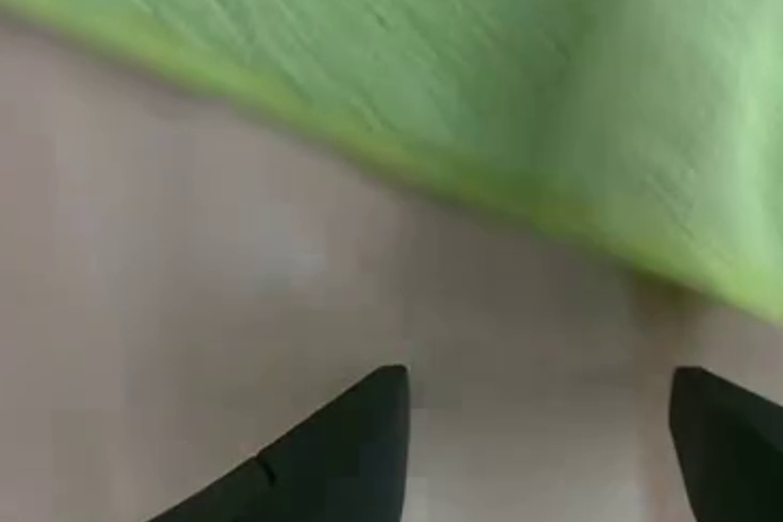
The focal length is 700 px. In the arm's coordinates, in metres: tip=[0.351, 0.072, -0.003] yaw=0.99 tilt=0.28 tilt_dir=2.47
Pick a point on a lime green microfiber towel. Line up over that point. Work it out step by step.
Lime green microfiber towel: pixel (597, 58)
Going straight down, the gripper lands at: (558, 388)
Gap right in the image ≈ 0.006 m
Gap up in the image ≈ 0.053 m
Image right, in the arm's axes = (cos(yaw), sin(yaw)) = (cos(0.99), sin(0.99)) = (0.549, 0.836)
Image up, in the arm's axes = (-sin(yaw), cos(yaw)) = (-0.836, 0.549)
Move = gap right · image right + gap up · image up = 0.006 · (0.549, 0.836) + 0.053 · (-0.836, 0.549) = (-0.041, 0.034) m
Goal = tip + move = (0.351, 0.072) + (-0.041, 0.034) = (0.310, 0.106) m
Length of the move = √((-0.041)² + 0.034²) = 0.053 m
Lined up before moving (within 0.02 m)? 0.053 ≥ 0.02, so no
